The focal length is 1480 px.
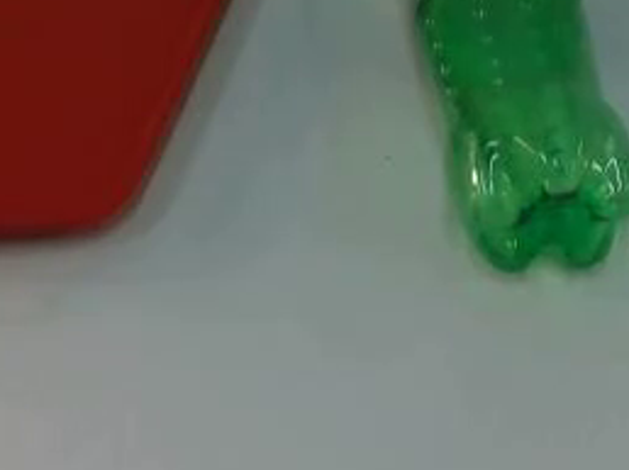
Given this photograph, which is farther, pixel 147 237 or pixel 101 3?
pixel 101 3

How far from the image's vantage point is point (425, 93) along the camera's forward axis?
0.551 m

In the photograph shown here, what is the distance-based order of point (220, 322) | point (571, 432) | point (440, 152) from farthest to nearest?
1. point (440, 152)
2. point (220, 322)
3. point (571, 432)

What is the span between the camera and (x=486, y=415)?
0.457m

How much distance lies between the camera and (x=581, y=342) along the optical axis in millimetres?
472

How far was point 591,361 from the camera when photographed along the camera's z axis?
466 millimetres

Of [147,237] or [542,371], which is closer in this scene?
[542,371]

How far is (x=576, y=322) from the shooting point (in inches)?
18.78

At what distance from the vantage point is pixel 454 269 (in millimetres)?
495

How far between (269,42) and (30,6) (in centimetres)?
9.6

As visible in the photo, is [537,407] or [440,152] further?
[440,152]

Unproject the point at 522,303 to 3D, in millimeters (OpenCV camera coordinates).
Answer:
(68, 22, 484)

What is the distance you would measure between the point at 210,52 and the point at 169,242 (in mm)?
96

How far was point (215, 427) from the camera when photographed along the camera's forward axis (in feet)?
1.517

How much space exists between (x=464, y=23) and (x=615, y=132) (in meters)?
0.065

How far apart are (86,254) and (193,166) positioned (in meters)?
0.052

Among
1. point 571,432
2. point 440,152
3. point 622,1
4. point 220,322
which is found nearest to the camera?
point 571,432

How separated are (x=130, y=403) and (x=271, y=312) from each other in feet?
0.179

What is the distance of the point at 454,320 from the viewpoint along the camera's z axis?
481 mm

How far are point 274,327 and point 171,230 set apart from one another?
0.187ft

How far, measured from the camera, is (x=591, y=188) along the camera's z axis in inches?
18.23

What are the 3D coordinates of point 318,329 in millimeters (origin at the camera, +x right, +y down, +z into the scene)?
(1, 31, 483)

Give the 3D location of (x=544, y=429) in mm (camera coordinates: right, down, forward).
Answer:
(71, 60, 451)
